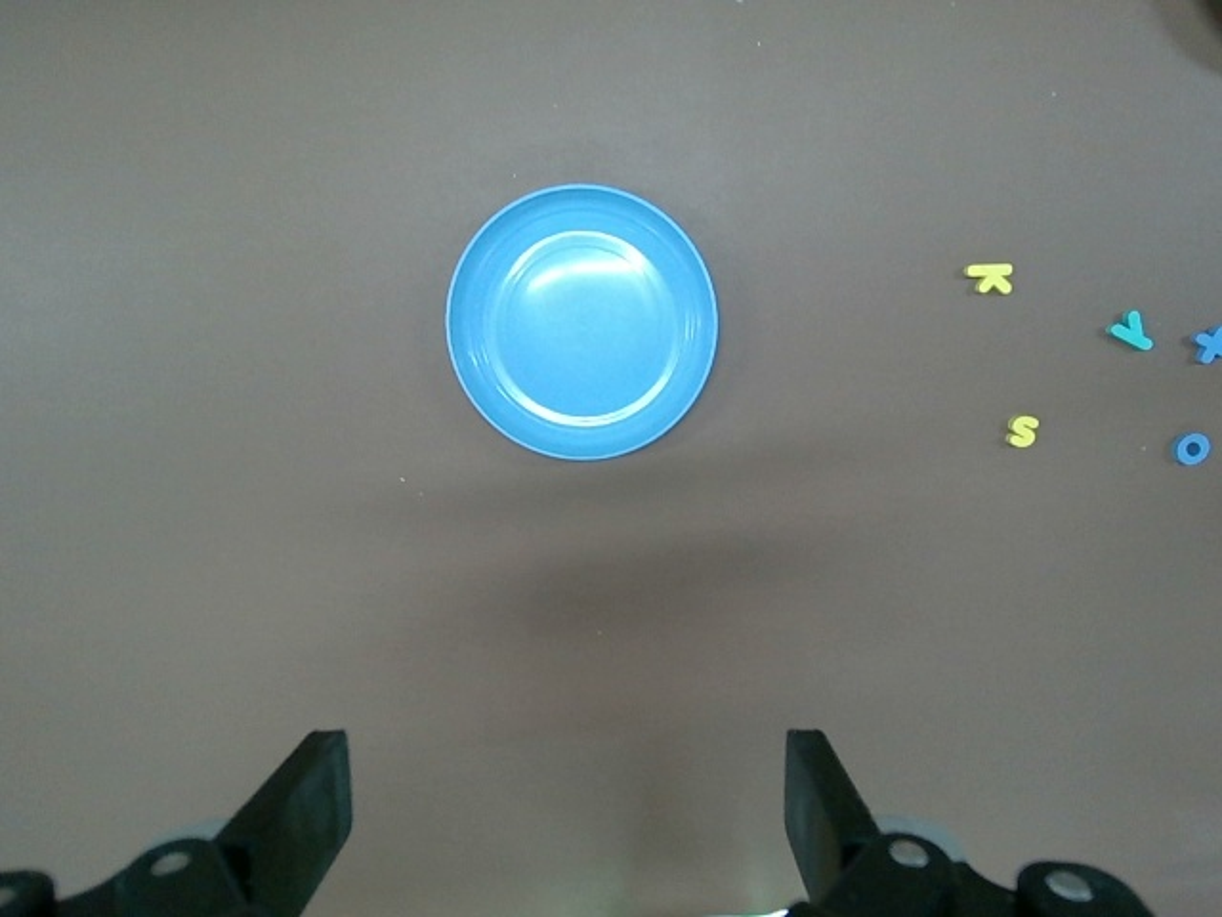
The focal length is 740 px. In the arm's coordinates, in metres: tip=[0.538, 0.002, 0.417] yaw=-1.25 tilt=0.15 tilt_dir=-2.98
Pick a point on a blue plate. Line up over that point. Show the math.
Blue plate: pixel (583, 304)
Spot straight below the gripper: (616, 421)
Offset right in the picture ≈ -0.023 m
Offset up in the picture ≈ 0.087 m
Picture right, in the arm's axes = (cos(yaw), sin(yaw)) = (cos(-1.25), sin(-1.25)) = (0.315, -0.949)
Picture up, in the arm's axes = (-sin(yaw), cos(yaw)) = (0.949, 0.315)
Move = offset right × picture right + offset up × picture up = -0.023 × (0.315, -0.949) + 0.087 × (0.949, 0.315) = (0.075, 0.049) m
Goal = tip + move = (0.538, 0.002) + (0.075, 0.049) = (0.613, 0.051) m
Length of the move = √(0.075² + 0.049²) = 0.090 m
Already lined up (within 0.02 m)? 0.090 ≥ 0.02, so no
